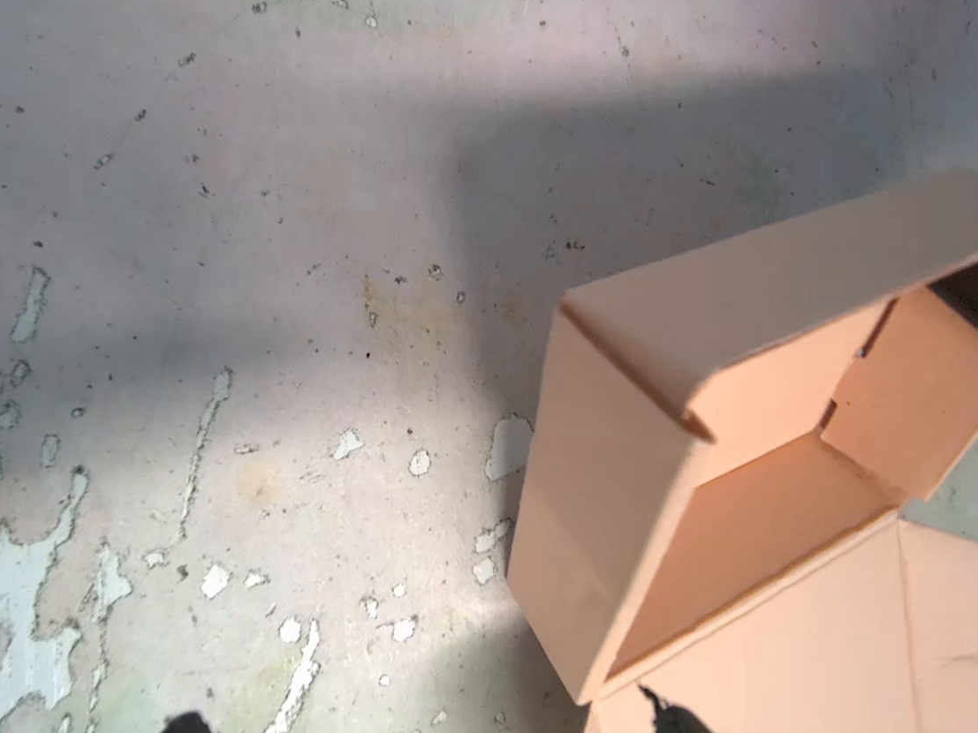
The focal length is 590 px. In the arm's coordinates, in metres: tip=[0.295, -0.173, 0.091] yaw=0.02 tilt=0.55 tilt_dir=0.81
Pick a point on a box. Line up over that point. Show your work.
Box: pixel (795, 585)
Going straight down, the gripper lands at: (319, 549)
Offset right in the picture ≈ 0.135 m
Offset up in the picture ≈ -0.016 m
Picture right, in the arm's axes = (cos(yaw), sin(yaw)) = (cos(0.02), sin(0.02)) = (1.000, 0.020)
Picture up, in the arm's axes = (-sin(yaw), cos(yaw)) = (-0.020, 1.000)
Move = offset right × picture right + offset up × picture up = 0.135 × (1.000, 0.020) + (-0.016) × (-0.020, 1.000) = (0.135, -0.013) m
Target = tip + move = (0.295, -0.173) + (0.135, -0.013) = (0.430, -0.186) m
Length of the move = √(0.135² + (-0.013)²) = 0.136 m
Lined up before moving (within 0.02 m)? 0.136 ≥ 0.02, so no
